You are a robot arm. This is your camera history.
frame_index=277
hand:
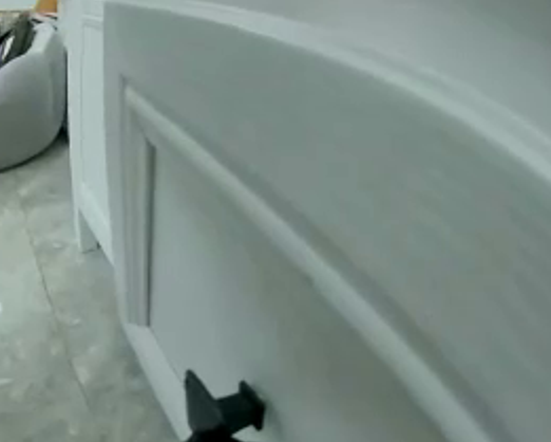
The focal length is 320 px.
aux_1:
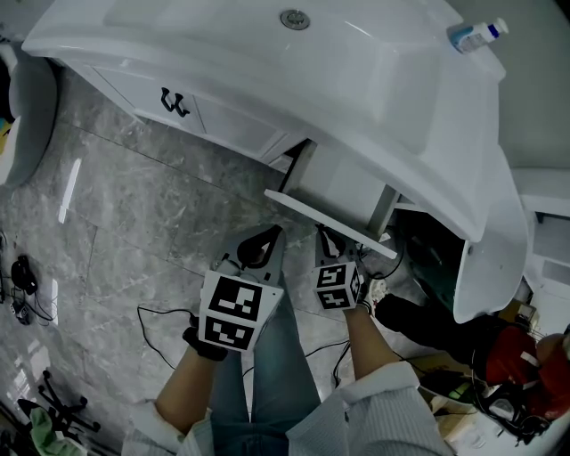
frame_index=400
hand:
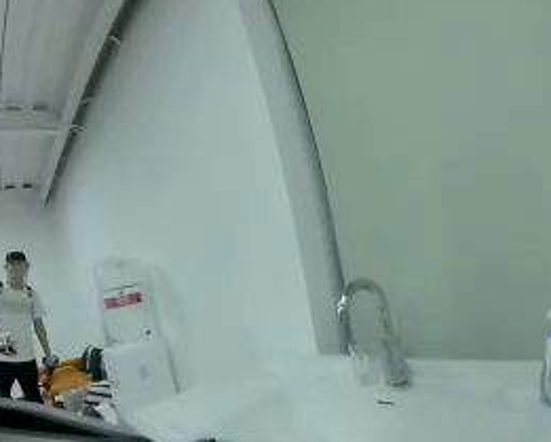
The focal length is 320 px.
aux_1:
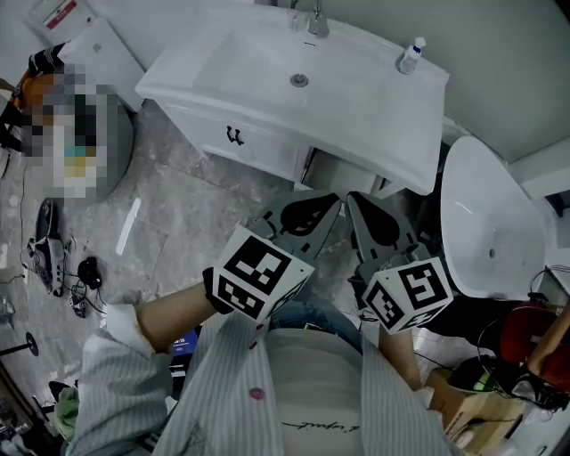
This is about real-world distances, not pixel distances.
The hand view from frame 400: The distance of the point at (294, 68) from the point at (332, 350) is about 97.6cm.
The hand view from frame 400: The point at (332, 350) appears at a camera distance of 92.5cm.
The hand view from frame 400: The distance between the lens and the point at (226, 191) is 118.7cm.
